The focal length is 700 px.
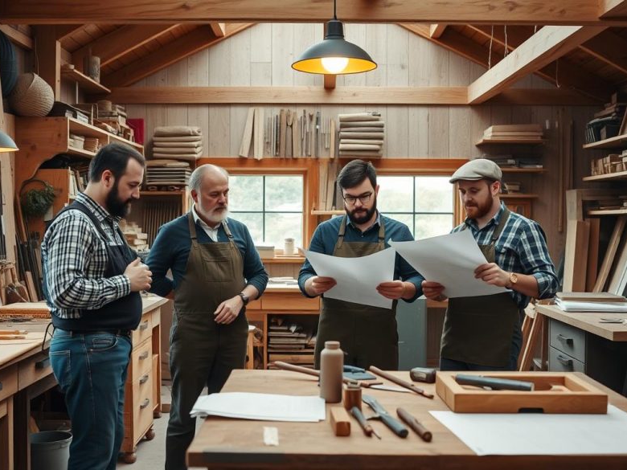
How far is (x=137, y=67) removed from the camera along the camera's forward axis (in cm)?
715

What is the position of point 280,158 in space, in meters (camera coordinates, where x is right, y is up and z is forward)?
(-0.33, 0.78, 7.22)

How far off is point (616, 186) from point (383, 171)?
2.27 meters

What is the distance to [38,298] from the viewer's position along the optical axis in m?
4.87

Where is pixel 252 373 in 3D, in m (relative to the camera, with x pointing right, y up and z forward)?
(-0.22, -0.51, 2.56)

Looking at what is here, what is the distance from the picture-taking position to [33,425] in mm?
4135

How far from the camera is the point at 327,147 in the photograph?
7.17 meters

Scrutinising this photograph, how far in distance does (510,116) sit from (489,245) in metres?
4.55

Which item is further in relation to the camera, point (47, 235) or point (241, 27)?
point (241, 27)

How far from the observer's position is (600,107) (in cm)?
718

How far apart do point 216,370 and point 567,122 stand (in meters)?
5.20

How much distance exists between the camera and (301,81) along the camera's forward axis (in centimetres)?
723

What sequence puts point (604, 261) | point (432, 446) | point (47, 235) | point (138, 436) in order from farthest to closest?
point (604, 261)
point (138, 436)
point (47, 235)
point (432, 446)

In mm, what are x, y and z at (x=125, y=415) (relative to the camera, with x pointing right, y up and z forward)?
(-1184, -1141, 4430)

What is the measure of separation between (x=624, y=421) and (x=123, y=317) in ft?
6.02

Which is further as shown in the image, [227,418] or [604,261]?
[604,261]

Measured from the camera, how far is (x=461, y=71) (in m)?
7.25

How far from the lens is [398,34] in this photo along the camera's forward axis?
7.28 metres

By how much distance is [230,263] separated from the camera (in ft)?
11.6

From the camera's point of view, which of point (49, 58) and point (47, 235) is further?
point (49, 58)

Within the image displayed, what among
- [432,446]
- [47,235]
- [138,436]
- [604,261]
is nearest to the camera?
[432,446]

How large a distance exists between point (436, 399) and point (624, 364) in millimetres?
2397

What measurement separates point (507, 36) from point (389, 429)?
5.42m
